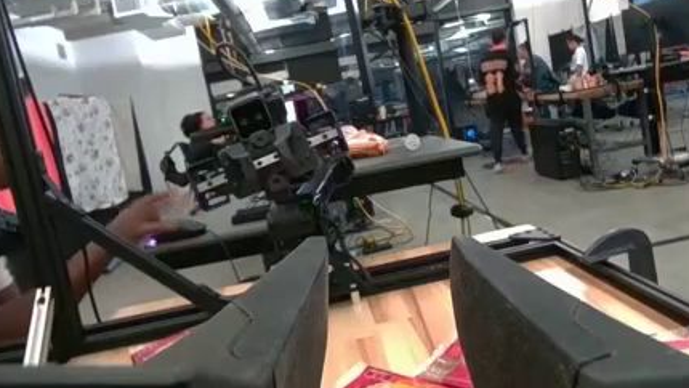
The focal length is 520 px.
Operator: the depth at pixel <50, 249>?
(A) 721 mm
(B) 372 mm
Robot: A
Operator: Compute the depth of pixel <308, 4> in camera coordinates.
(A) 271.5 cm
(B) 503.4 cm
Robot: B
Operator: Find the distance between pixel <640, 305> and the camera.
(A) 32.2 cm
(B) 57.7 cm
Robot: B
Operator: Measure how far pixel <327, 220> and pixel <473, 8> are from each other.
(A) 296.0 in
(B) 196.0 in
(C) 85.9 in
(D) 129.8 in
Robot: B
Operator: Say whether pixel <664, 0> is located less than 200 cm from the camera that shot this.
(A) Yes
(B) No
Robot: B
